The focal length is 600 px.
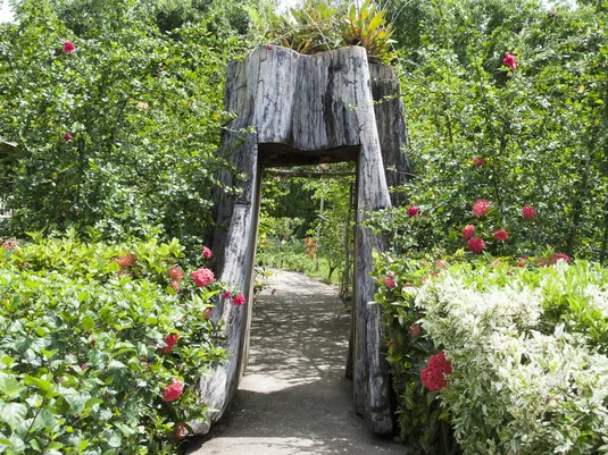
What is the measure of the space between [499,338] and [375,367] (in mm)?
2613

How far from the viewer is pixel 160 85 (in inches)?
211

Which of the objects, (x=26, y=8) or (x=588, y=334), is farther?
(x=26, y=8)

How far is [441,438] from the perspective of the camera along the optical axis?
3617mm

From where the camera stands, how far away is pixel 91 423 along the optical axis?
198 cm

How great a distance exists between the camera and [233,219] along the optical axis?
521 cm

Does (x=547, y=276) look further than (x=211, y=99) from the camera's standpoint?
No

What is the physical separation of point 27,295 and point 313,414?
3.16 metres

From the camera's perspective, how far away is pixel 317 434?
4609 millimetres

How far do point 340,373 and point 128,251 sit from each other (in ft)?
10.8

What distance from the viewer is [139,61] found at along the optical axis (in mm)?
5289

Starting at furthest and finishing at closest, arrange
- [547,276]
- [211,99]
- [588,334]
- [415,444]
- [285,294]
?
1. [285,294]
2. [211,99]
3. [415,444]
4. [547,276]
5. [588,334]

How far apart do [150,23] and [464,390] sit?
6.46m

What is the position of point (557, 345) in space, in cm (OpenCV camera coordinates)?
(93, 43, 219)

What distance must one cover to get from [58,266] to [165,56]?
7.93 feet

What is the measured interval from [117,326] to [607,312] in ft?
6.34

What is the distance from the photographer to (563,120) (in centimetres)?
471

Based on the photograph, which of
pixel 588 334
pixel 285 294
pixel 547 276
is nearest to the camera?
pixel 588 334

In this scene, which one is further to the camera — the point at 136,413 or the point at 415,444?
the point at 415,444

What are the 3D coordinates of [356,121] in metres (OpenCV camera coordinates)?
(0.47, -0.95, 5.39)

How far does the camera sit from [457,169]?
5.00 metres

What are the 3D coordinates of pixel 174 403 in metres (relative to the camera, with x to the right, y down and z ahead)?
(-0.77, 1.05, 3.57)

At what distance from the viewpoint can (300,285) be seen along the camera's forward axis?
47.3ft
